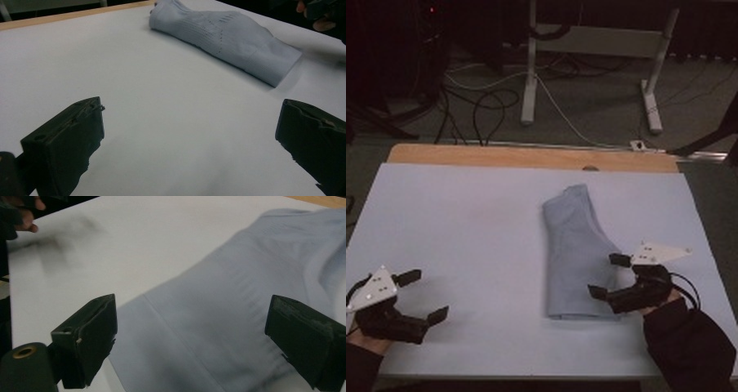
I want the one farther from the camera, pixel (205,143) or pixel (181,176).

pixel (205,143)

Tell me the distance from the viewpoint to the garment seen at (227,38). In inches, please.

11.6

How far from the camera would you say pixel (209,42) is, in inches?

12.2

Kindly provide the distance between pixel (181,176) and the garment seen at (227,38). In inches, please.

9.3

